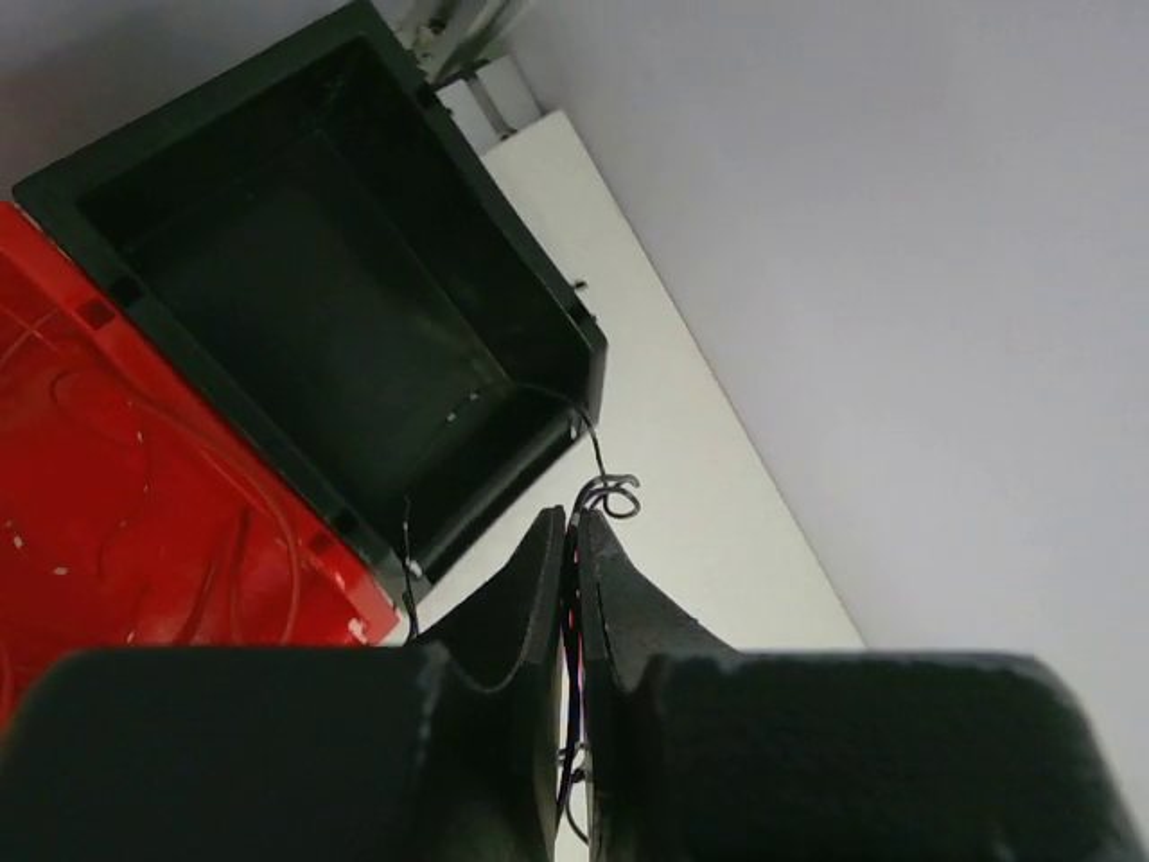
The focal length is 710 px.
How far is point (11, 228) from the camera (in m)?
0.182
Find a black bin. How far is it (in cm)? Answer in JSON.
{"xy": [297, 225], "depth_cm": 28.2}
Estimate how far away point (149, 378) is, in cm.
19.8
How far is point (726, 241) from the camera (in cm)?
32.8
